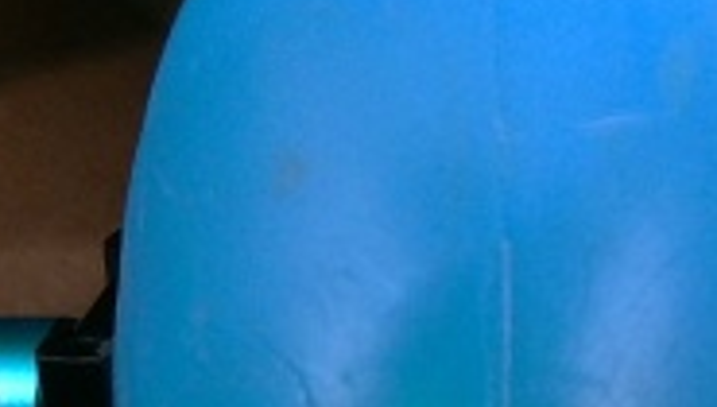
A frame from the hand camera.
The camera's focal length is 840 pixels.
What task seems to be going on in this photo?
The view is too close to tell what task is being done.

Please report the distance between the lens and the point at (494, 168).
0.064 m.

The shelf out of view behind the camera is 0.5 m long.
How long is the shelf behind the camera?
0.5 m

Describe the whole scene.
A large, smooth blue object with a curved left edge fills most of the view, with faint scuffs and a vertical line on its surface. At the lower left are a black angular part and a shiny teal piece. The background behind them is a blurry brown, darker toward the top.

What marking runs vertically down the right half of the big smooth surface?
A thin, straight seam-like line

